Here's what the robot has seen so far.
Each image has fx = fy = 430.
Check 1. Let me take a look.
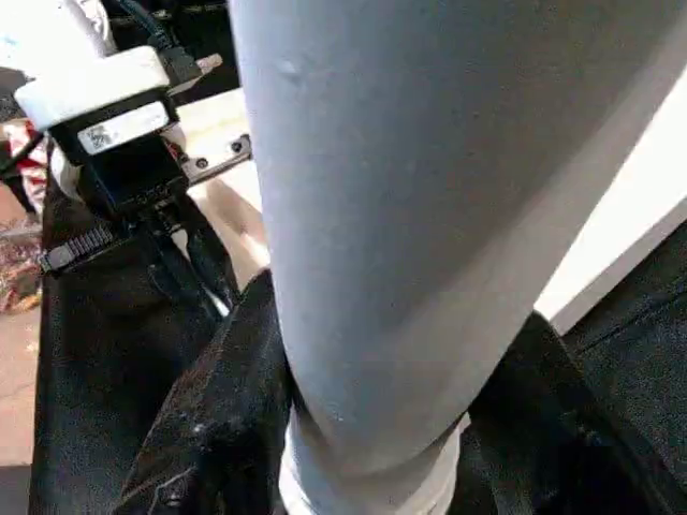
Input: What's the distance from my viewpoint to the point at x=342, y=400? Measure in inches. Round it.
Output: 3 inches.
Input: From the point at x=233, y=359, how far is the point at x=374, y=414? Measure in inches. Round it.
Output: 1 inch.
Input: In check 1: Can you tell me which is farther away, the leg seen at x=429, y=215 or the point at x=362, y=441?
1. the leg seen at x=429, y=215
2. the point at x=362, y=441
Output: 2.
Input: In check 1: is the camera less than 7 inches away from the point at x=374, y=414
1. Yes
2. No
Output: 1.
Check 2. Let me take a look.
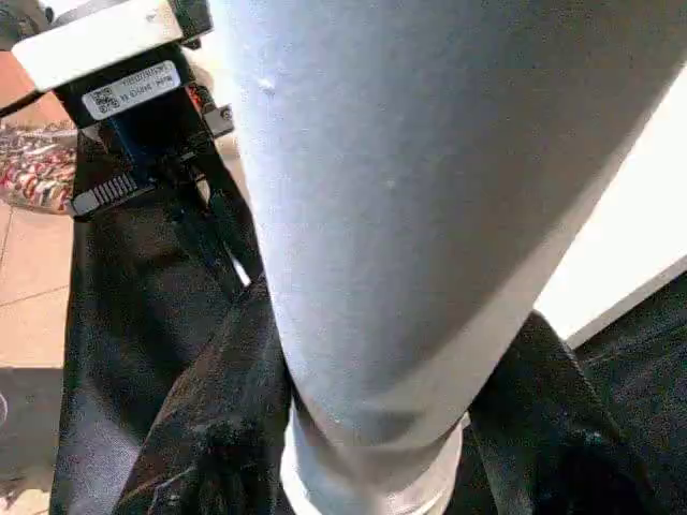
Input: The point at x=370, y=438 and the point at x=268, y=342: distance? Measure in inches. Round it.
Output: 1 inch.
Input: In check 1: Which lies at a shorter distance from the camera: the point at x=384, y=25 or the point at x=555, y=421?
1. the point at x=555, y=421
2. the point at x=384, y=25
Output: 2.
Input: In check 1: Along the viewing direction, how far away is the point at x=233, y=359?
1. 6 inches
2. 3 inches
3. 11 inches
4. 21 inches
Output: 2.
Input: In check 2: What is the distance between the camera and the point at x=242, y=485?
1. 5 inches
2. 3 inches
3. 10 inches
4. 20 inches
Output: 2.
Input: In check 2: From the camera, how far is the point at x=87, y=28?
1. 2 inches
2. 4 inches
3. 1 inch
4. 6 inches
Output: 4.
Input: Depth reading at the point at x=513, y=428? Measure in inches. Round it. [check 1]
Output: 3 inches.
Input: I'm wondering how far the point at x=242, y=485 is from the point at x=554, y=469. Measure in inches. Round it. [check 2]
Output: 2 inches.
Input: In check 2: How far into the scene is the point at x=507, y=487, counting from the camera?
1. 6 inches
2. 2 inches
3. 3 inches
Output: 3.
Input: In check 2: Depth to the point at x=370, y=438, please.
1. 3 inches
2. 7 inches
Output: 1.
